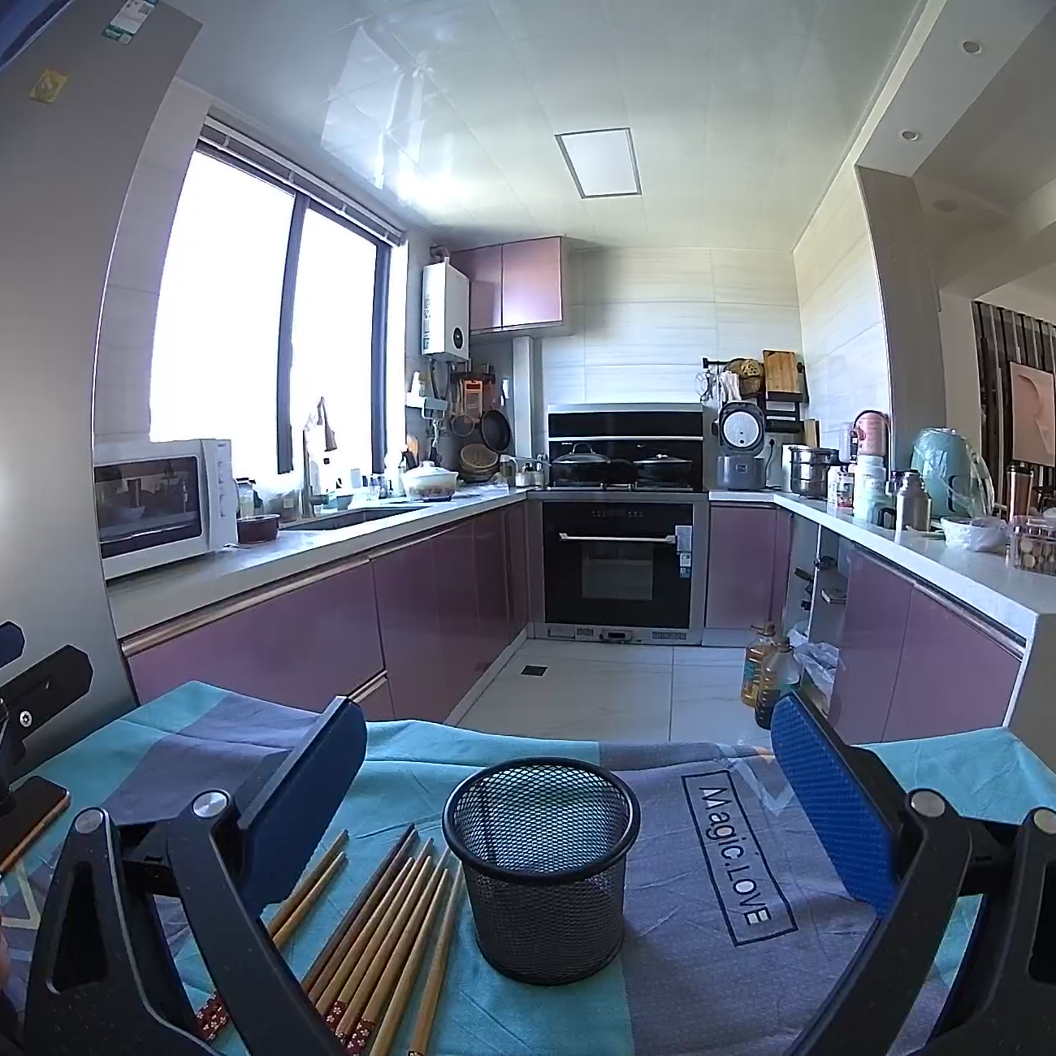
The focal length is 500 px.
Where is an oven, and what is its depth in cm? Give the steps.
Location: (623, 555)
Edge pixels: (543, 565), (705, 569)
Size in pixels = √((705 − 543)² + (569 − 565)²) = 162 px
Actual size ≈ 82.6 cm
Depth = focal length × actual size ÷ size in pixels = 500 × 82.6 ÷ 162 = 254.9 cm
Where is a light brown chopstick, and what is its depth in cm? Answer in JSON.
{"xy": [433, 984], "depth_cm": 18.1}
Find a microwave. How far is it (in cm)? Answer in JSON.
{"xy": [166, 500], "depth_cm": 75.2}
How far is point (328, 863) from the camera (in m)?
0.263
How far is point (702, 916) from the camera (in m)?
0.230
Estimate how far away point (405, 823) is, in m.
0.315
